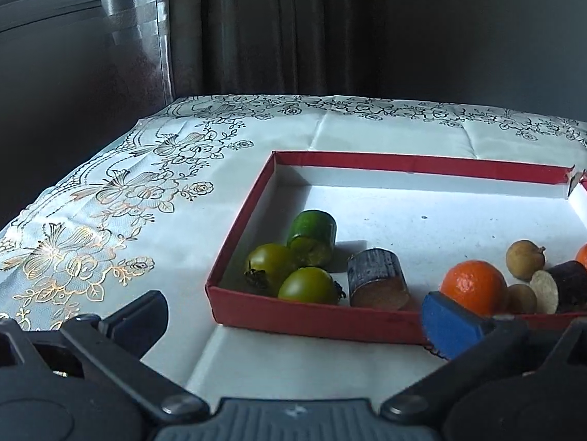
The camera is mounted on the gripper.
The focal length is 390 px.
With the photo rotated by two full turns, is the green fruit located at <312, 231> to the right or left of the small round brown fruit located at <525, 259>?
Left
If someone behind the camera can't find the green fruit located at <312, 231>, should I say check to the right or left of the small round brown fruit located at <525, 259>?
Left
